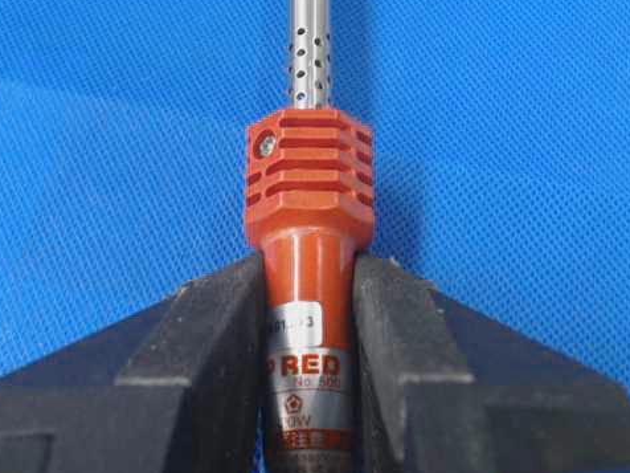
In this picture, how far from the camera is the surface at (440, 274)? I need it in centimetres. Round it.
It's about 16 centimetres away.
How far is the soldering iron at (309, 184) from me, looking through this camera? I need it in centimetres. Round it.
The camera is 15 centimetres from the soldering iron at (309, 184).
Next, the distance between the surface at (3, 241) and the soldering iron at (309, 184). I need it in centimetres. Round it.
Estimated: 6 centimetres.
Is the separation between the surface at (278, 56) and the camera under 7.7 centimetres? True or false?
False.
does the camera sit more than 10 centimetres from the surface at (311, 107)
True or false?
True.
